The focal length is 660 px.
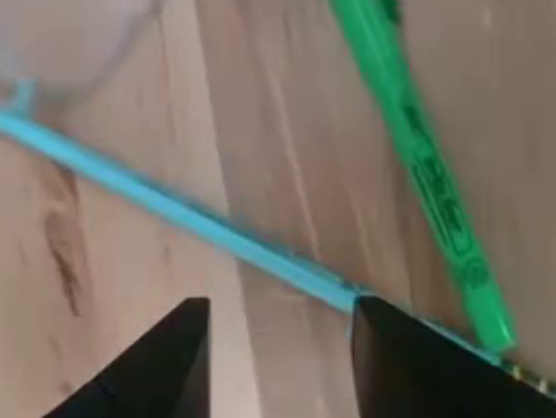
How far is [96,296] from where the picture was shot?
191mm

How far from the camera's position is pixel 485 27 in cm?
17.0

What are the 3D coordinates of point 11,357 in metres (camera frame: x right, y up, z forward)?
(-0.082, -0.046, 0.197)

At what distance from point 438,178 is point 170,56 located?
0.080 meters

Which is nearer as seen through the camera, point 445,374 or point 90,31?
point 445,374

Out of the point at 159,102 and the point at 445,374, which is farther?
the point at 159,102

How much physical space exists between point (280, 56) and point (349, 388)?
9.1 cm

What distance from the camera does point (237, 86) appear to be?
0.596 feet

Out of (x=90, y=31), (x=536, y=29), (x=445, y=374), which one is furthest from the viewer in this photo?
(x=90, y=31)

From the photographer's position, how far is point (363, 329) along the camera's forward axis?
0.325 ft

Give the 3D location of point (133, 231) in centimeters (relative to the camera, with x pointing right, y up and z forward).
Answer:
(-4.2, -0.6, 18.8)

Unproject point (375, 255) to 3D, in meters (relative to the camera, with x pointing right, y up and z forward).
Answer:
(0.025, -0.012, 0.176)

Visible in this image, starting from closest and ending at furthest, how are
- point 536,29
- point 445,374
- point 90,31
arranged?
point 445,374 < point 536,29 < point 90,31

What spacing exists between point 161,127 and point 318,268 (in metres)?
0.059

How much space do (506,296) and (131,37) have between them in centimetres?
12.3

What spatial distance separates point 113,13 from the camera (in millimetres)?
187

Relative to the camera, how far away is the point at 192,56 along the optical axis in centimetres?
18.4

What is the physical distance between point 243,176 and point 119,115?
0.041m

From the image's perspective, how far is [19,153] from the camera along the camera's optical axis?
19.4 centimetres

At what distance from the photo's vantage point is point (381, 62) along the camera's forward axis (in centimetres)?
16.8

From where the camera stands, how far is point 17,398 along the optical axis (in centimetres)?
19.7

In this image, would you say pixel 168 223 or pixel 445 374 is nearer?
pixel 445 374

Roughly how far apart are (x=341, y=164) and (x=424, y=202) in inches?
0.96
